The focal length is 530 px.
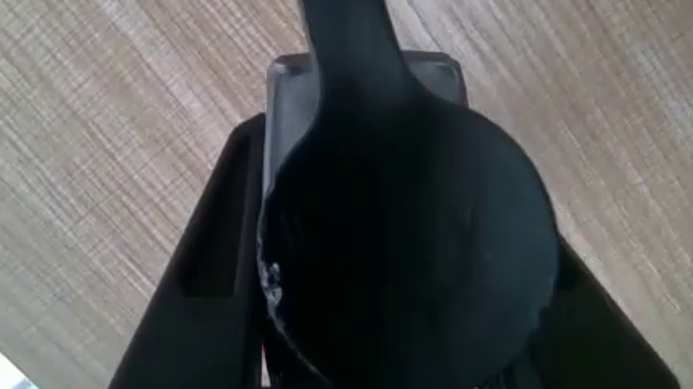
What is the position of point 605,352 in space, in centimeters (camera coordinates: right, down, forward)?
(3.6, 2.2, 7.7)

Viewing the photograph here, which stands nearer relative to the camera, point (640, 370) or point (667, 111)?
point (640, 370)

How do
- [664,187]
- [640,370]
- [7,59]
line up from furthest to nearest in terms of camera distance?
[664,187] > [7,59] > [640,370]

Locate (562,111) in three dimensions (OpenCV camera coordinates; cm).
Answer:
(7.4, -2.9, 18.6)

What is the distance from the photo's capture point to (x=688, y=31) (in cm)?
18.1

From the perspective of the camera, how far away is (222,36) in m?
0.170

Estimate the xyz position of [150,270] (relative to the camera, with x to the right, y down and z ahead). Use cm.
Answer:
(-7.3, 2.8, 19.3)

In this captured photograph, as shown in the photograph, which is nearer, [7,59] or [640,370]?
[640,370]

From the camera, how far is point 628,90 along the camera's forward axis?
0.186 meters

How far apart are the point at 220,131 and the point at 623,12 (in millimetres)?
140

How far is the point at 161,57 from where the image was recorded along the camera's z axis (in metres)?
0.170

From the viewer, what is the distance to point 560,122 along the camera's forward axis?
188 mm

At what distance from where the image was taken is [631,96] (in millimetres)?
187

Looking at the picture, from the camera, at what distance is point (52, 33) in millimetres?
165

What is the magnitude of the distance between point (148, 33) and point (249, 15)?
0.112 ft

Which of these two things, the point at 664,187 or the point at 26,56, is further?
the point at 664,187

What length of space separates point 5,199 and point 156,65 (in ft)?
0.247

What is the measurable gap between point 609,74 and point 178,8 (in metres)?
0.146

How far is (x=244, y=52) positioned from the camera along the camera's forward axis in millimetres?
172

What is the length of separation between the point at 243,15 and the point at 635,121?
0.139 meters

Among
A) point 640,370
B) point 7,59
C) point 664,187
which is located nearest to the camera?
point 640,370

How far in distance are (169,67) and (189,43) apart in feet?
0.035

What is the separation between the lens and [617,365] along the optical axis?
0.076 metres
